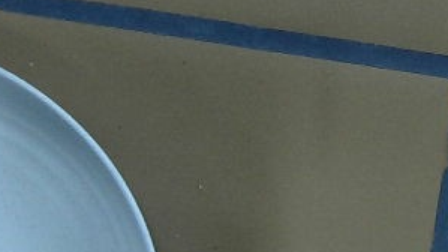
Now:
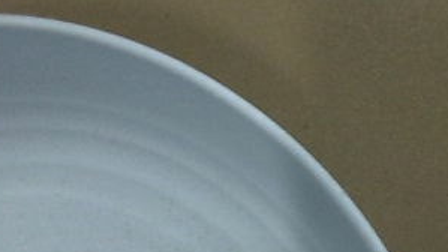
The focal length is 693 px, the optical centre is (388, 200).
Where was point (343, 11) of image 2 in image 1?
[151, 65]
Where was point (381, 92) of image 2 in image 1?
[166, 117]
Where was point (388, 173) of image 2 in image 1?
[163, 163]
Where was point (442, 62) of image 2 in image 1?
[203, 107]
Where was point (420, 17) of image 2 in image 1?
[195, 79]
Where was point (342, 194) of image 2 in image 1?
[123, 180]
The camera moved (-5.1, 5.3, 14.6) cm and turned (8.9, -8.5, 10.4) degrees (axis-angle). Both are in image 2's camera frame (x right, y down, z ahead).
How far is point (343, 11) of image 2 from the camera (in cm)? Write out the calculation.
In image 1: (151, 65)
Lens distortion: small
With the camera's turn undone = (151, 65) rotated by (-8.9, 8.5, -10.4) degrees = (253, 210)
Disparity in y = 210 − 11 = 199 px
Pixels from centre = 210 − 200 = 10 px
Depth = (focal length × move down − pixels from centre × move ahead) / disparity = (693 × 5.3 − 10 × 14.6) / 199 = (3672.9 − 146) / 199 = 3526.9 / 199 = 17.7 cm
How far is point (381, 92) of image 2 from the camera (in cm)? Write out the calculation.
In image 1: (166, 117)
Lens distortion: small
With the camera's turn undone = (166, 117) rotated by (-8.9, 8.5, -10.4) degrees = (274, 256)
Disparity in y = 256 − 92 = 164 px
Pixels from centre = 256 − 200 = 56 px
Depth = (focal length × move down − pixels from centre × move ahead) / disparity = (693 × 5.3 − 56 × 14.6) / 164 = (3672.9 − 817.6) / 164 = 2855.3 / 164 = 17.4 cm
